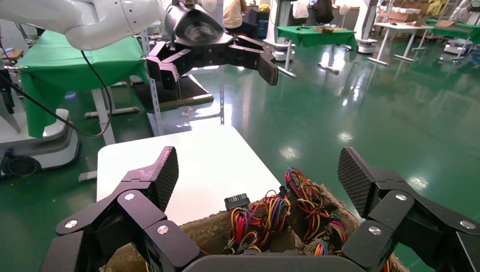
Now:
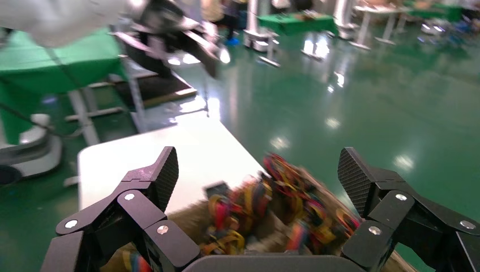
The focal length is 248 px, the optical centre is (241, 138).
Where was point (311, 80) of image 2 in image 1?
[326, 92]
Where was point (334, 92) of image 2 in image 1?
[348, 105]
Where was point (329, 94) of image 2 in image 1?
[343, 108]
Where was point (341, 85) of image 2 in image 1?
[355, 99]
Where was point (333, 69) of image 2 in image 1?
[348, 82]
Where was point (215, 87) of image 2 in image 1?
[231, 94]
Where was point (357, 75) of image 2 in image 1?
[373, 90]
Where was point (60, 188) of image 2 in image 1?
[75, 183]
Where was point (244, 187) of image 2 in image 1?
[265, 202]
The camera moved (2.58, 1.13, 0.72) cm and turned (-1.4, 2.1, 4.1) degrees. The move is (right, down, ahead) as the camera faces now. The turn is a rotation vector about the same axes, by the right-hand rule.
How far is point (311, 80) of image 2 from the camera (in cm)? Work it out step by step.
Same point in image 1: (326, 92)
Lens distortion: small
Corrected for the turn = (326, 92) rotated by (1.4, -2.1, -4.1) degrees = (313, 81)
Disparity in x = 313 - 311 = 2 px, too small to triangulate
Estimated depth ≈ 309.7 cm
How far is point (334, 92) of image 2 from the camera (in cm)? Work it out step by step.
Same point in image 1: (348, 105)
Lens distortion: small
Corrected for the turn = (348, 105) rotated by (1.4, -2.1, -4.1) degrees = (335, 92)
Disparity in x = 335 - 334 = 1 px, too small to triangulate
Estimated depth ≈ 282.9 cm
